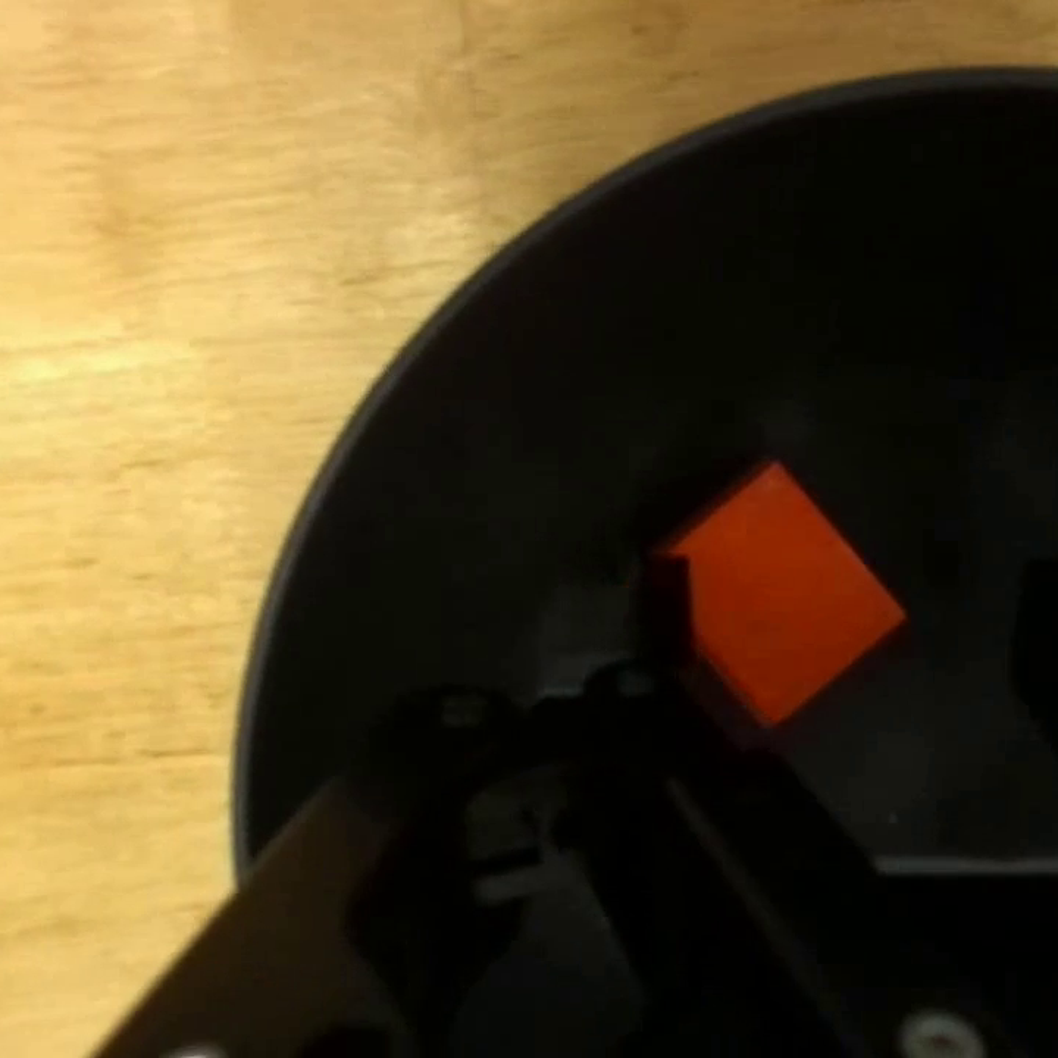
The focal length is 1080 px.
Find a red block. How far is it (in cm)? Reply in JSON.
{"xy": [782, 597], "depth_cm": 16.7}
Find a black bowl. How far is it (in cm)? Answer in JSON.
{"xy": [985, 265], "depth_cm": 14.8}
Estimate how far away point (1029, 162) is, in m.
0.12
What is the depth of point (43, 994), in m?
0.19
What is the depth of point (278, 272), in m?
0.18
